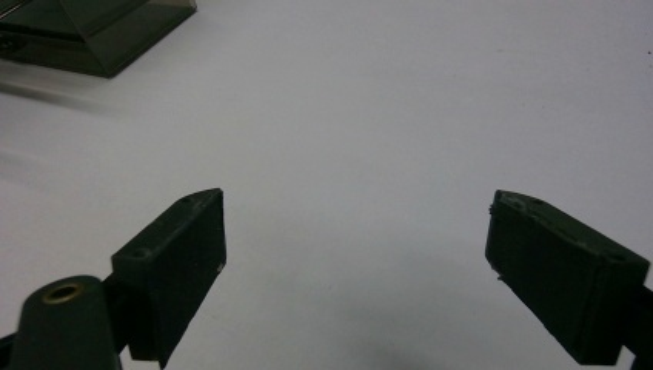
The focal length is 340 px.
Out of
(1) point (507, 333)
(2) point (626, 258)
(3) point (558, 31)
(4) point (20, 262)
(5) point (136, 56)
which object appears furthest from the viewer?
(5) point (136, 56)

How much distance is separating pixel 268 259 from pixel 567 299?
12.1 cm

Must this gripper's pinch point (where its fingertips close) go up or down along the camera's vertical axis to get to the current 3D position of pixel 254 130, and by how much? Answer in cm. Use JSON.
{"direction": "up", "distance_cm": 4.3}

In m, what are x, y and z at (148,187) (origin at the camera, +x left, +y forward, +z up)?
(0.106, 0.199, -0.002)

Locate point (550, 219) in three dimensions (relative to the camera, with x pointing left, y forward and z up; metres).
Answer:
(-0.052, 0.076, -0.008)

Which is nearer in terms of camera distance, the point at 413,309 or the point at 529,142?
the point at 413,309

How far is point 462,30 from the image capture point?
0.932 ft

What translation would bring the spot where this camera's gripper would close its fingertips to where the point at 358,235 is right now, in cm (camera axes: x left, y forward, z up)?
(-0.7, 5.4, -1.8)

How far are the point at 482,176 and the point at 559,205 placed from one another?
38 mm

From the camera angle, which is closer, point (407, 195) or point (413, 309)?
point (413, 309)

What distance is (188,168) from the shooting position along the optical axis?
0.206 metres

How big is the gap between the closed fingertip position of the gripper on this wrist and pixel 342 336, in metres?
0.061

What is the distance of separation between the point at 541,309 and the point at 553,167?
5.23 inches

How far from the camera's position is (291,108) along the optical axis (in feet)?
0.771

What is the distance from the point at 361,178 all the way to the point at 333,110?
6.4cm

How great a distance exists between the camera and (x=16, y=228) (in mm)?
187

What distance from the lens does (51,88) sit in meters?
0.282

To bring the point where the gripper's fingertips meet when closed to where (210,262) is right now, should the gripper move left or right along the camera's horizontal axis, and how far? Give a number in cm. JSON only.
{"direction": "left", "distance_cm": 3.8}

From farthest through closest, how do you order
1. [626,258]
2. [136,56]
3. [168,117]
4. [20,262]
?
[136,56] > [168,117] > [20,262] > [626,258]

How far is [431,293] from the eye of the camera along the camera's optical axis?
5.69 inches

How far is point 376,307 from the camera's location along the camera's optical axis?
143 mm

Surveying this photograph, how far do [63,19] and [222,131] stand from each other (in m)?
0.152

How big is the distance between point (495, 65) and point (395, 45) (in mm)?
80

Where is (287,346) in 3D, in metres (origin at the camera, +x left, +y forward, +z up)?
(0.016, 0.136, -0.066)

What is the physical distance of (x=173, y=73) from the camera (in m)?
0.280

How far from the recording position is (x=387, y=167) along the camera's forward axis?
193 mm

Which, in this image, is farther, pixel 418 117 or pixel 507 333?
pixel 418 117
